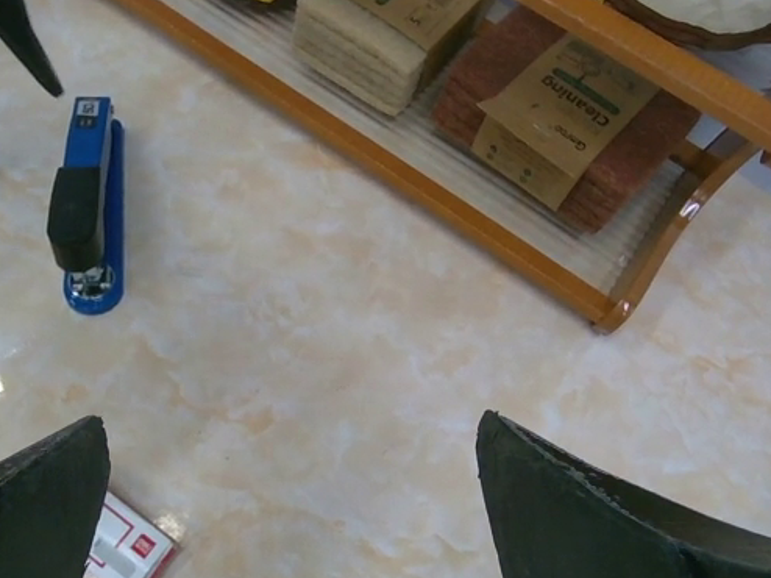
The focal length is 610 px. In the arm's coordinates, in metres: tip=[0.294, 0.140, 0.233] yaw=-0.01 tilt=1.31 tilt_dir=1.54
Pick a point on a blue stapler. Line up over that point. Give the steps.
Blue stapler: pixel (86, 197)
Going straight down, the gripper lands at: (255, 545)
Offset right in the picture ≈ -0.108 m
Offset up in the picture ≈ 0.181 m
Picture right, in the arm's axes = (cos(yaw), sin(yaw)) = (cos(-0.01), sin(-0.01)) = (1.000, -0.010)
Picture up, in the arm's axes = (-sin(yaw), cos(yaw)) = (0.010, 1.000)
Move = offset right · picture right + offset up · picture up = -0.108 · (1.000, -0.010) + 0.181 · (0.010, 1.000) = (-0.106, 0.182) m
Goal = tip + move = (0.294, 0.140) + (-0.106, 0.182) = (0.188, 0.322) m
Length of the move = √((-0.106)² + 0.182²) = 0.211 m
Lined up before moving (within 0.02 m)? 0.211 ≥ 0.02, so no
